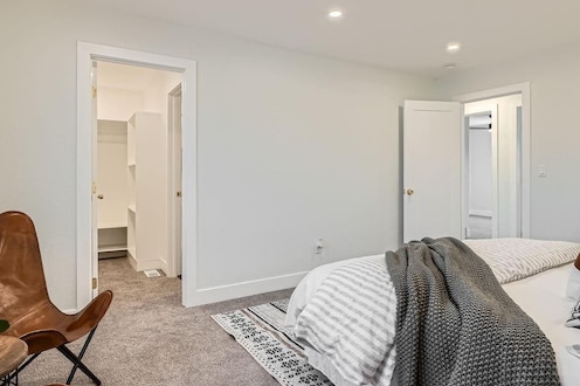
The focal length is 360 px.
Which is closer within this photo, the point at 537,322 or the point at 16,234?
the point at 537,322

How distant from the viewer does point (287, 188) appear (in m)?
3.80

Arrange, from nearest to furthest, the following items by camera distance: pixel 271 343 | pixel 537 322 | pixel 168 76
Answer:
pixel 537 322
pixel 271 343
pixel 168 76

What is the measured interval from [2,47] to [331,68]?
2.90 m

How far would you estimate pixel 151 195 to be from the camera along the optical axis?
4.52 meters

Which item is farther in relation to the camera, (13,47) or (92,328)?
(13,47)

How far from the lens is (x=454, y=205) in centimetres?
465

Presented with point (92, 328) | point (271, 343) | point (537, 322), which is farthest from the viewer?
point (271, 343)

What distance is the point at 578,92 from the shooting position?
345 cm

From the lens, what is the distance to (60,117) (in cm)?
280

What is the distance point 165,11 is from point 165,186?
218 centimetres

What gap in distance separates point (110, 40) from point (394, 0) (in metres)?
2.25

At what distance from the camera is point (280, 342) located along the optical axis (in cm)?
256

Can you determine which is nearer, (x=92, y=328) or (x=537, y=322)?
(x=537, y=322)

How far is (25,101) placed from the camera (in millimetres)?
2678

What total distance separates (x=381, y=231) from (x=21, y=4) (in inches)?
159

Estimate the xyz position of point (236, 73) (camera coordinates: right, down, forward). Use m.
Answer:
(-0.50, -1.15, 3.46)

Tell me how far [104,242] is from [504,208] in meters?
5.87

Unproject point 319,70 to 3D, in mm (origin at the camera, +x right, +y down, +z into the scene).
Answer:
(332, -1347, 3954)

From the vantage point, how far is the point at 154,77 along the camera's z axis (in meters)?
4.81

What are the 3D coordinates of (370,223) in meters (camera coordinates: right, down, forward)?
(0.97, 0.37, 4.40)

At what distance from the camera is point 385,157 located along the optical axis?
4.49 metres

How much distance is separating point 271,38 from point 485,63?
8.48 ft
